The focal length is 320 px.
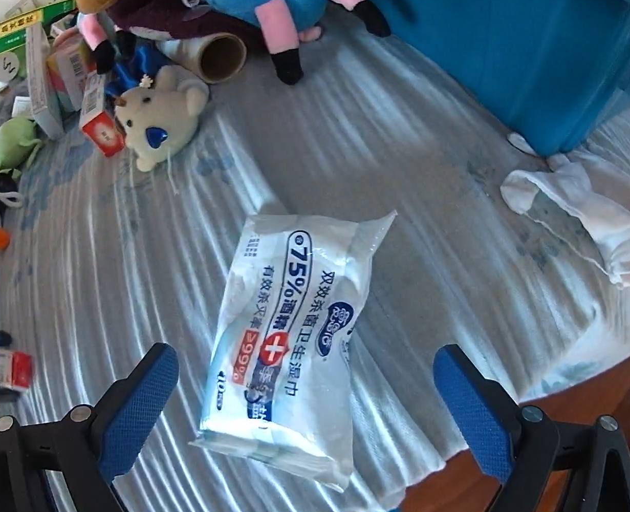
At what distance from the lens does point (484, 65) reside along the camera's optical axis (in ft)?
0.468

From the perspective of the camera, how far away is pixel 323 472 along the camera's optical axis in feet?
0.338

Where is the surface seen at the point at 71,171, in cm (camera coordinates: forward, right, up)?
(19.9, -20.3, 7.1)

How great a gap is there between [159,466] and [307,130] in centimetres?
19.8

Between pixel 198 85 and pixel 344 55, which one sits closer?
pixel 198 85

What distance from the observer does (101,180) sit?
0.187m

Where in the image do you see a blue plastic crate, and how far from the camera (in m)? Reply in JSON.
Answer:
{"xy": [516, 33], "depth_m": 0.100}

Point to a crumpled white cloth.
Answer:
(592, 217)

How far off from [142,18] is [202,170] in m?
0.149

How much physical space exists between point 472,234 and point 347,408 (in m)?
0.098

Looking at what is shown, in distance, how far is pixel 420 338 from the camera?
0.411 ft

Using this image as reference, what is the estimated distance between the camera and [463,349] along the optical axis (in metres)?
0.121

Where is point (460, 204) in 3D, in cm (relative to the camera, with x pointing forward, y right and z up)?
(14.7, 7.4, 2.6)

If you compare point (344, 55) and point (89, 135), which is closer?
point (89, 135)

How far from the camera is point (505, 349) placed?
118mm

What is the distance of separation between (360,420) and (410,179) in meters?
0.118

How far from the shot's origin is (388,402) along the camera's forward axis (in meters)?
0.116

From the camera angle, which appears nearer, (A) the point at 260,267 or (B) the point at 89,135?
(A) the point at 260,267

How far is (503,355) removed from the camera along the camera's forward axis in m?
0.117
